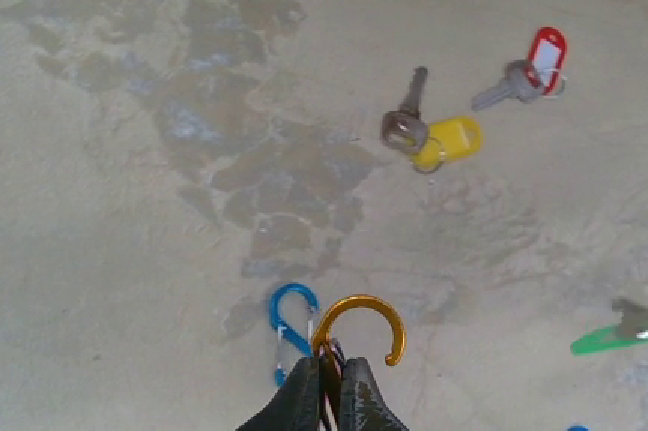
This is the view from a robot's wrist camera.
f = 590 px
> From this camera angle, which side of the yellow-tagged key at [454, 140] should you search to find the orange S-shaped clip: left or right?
left
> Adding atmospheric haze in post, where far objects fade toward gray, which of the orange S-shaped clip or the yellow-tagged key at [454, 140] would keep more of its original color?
the orange S-shaped clip
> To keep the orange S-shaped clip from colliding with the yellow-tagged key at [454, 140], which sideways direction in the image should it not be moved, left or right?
right
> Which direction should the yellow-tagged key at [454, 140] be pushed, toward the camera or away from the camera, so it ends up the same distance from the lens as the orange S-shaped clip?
toward the camera
